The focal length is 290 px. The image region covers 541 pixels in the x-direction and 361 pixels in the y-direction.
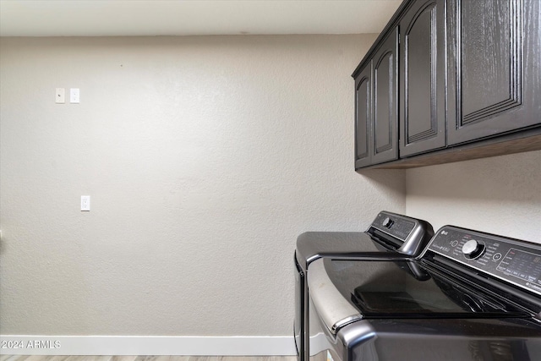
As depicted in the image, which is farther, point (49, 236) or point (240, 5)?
point (49, 236)

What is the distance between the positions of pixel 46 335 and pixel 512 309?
277 cm

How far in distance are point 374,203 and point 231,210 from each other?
1048mm

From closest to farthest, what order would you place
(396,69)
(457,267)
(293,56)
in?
(457,267)
(396,69)
(293,56)

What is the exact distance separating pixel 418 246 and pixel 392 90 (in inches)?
29.8

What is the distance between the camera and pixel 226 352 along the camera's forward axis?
2.07m

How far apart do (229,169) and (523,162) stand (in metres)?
1.62

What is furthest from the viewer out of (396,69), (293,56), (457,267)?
(293,56)

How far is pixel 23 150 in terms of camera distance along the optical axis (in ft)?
6.94

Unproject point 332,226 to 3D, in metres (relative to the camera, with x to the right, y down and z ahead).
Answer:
(0.45, 0.33, 2.09)

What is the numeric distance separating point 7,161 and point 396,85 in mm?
2660

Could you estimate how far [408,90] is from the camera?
1.21m

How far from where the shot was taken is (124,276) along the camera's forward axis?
83.0 inches

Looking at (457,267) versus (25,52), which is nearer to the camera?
(457,267)

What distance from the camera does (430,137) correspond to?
3.42ft

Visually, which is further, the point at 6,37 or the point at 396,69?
the point at 6,37

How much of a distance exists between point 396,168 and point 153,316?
2.06 m

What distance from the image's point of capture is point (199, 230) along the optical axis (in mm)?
2105

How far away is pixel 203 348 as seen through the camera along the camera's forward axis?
2.07 m

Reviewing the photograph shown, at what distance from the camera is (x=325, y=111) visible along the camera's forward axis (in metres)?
2.09

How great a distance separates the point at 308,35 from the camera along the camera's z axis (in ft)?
6.83

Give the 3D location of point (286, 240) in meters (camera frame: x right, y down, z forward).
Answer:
(0.12, 0.44, 2.10)

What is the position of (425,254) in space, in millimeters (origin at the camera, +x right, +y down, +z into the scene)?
(702, 333, 1301)
